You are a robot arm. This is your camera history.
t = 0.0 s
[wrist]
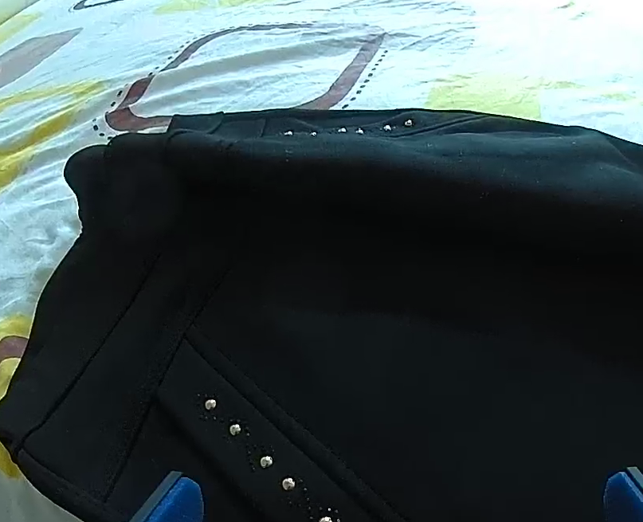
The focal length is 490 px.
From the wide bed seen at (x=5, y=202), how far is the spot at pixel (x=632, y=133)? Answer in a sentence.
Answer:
From the wide bed seen at (x=5, y=202) to the spot at pixel (x=632, y=133) it is 47.7 cm.
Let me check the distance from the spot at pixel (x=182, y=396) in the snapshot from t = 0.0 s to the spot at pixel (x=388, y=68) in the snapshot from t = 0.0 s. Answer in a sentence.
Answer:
The Euclidean distance from the spot at pixel (x=182, y=396) in the snapshot from t = 0.0 s to the spot at pixel (x=388, y=68) in the snapshot from t = 0.0 s measures 31.2 cm.
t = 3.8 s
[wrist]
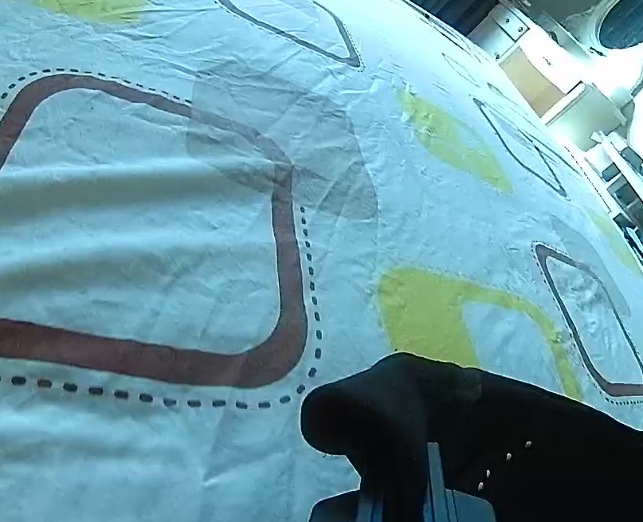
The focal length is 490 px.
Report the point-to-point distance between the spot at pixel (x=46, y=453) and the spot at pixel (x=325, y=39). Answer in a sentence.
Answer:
The spot at pixel (x=46, y=453) and the spot at pixel (x=325, y=39) are 60.5 cm apart.
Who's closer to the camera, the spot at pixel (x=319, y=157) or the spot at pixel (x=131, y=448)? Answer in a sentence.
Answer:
Out of the spot at pixel (x=319, y=157) and the spot at pixel (x=131, y=448), closest to the camera is the spot at pixel (x=131, y=448).
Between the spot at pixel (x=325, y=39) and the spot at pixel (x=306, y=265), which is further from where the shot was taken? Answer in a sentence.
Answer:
From the camera's viewpoint, the farther of the spot at pixel (x=306, y=265) and the spot at pixel (x=325, y=39) is the spot at pixel (x=325, y=39).
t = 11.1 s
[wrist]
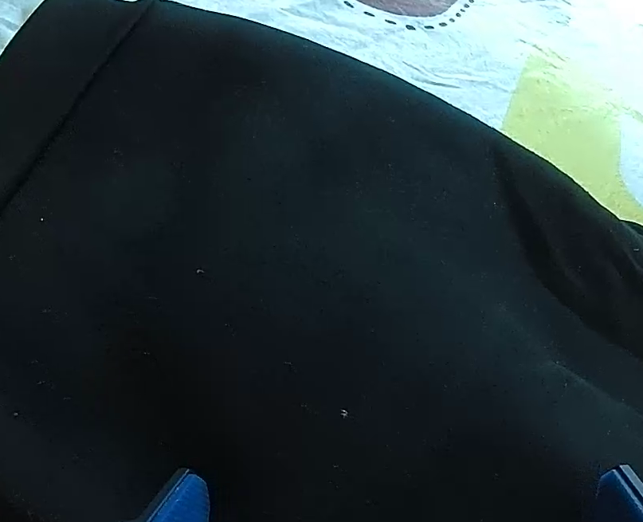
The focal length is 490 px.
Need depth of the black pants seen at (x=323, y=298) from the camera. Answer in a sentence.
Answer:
Relative to the camera, the black pants seen at (x=323, y=298) sits at a depth of 12.6 cm.
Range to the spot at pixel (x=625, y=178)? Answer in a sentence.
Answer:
Measured from the camera, the spot at pixel (x=625, y=178) is 26.0 cm away.
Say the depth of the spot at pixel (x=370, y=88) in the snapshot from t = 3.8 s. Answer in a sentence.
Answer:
The spot at pixel (x=370, y=88) in the snapshot from t = 3.8 s appears at a camera distance of 58.5 cm.
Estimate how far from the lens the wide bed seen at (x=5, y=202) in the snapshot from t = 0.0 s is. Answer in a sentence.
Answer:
The camera is separated from the wide bed seen at (x=5, y=202) in the snapshot from t = 0.0 s by 32.4 cm.
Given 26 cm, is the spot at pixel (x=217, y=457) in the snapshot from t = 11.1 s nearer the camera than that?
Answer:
yes
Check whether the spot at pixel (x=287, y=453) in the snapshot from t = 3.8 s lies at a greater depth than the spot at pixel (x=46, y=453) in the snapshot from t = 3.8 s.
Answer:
yes
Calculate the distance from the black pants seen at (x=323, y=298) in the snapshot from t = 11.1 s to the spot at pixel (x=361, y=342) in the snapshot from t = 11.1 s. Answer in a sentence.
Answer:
Taking depth into account, the black pants seen at (x=323, y=298) in the snapshot from t = 11.1 s and the spot at pixel (x=361, y=342) in the snapshot from t = 11.1 s are 1.5 cm apart.
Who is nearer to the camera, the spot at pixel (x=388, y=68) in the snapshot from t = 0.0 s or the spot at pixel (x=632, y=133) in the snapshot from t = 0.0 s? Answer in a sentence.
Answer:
When the spot at pixel (x=388, y=68) in the snapshot from t = 0.0 s and the spot at pixel (x=632, y=133) in the snapshot from t = 0.0 s are compared by distance to the camera, the closer is the spot at pixel (x=632, y=133) in the snapshot from t = 0.0 s.
